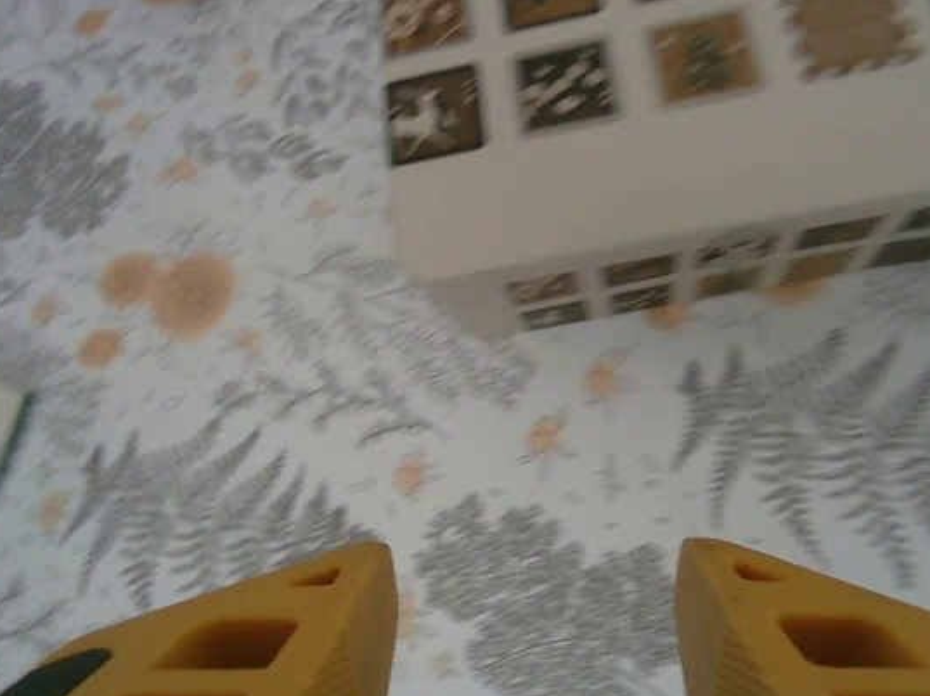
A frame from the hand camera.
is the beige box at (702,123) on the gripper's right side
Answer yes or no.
yes

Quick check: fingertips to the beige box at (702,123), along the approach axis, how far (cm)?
Around 17.6 cm forward.

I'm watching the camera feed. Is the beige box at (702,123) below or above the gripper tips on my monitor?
In the photo, the beige box at (702,123) is above the gripper tips.

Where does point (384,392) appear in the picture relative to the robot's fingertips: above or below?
In the picture, point (384,392) is above the robot's fingertips.

